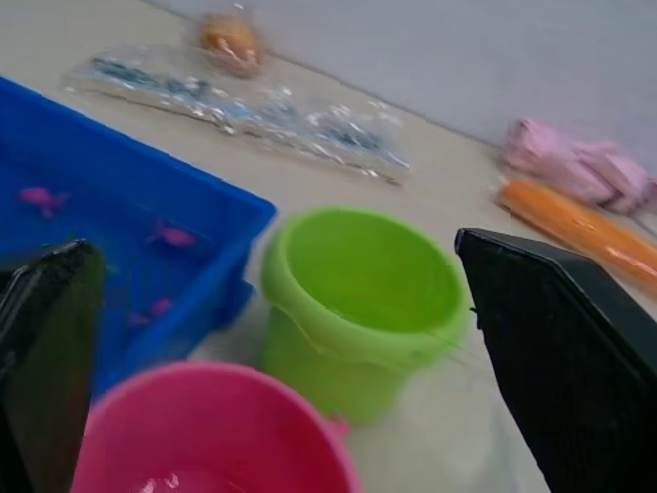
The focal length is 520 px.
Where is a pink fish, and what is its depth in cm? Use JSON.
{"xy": [36, 196], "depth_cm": 38.2}
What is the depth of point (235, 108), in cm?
58.3
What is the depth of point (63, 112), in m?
0.36
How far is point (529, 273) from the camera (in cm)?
7.6
